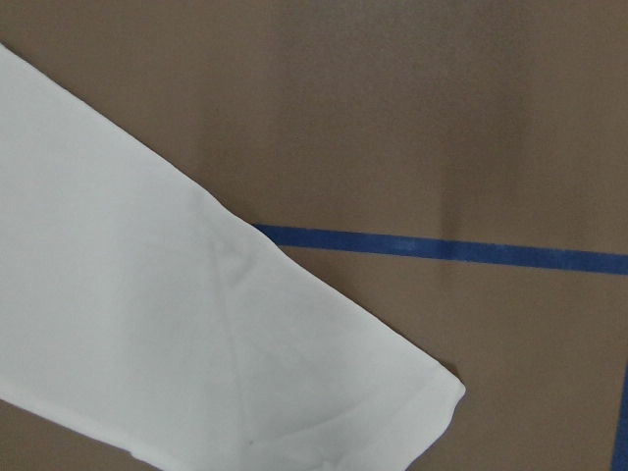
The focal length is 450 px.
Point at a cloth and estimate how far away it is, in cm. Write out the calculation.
Pixel: (164, 334)
Edge pixels: (81, 432), (237, 217)
Apparent size = √((237 - 81)² + (432 - 217)²) = 266 px
Real size ≈ 15.0 cm
Depth = focal length · real size / apparent size = 450 · 15.0 / 266 = 25.4 cm
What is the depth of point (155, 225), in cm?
23.6
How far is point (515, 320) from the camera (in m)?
0.228
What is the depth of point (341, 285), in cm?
23.3
